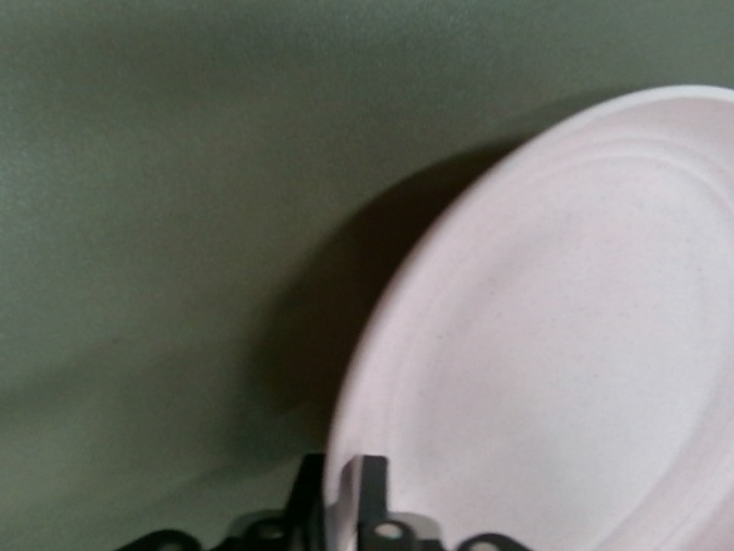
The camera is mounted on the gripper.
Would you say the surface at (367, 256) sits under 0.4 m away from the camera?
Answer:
Yes.
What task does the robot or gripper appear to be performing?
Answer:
Gripping a plate by its rim.
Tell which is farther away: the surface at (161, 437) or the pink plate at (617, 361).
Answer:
The pink plate at (617, 361).
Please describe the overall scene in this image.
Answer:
A pale, pinkish-white round plate occupies the right side of the view, extending beyond the frame. The black jaws of a gripper at the bottom edge are positioned on either side of its rim. Behind it is a plain, dull green surface on which a dark shadow falls to the left of the plate.
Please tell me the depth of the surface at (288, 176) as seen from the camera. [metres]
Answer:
0.145 m.
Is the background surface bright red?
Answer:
No, it is a dull green.
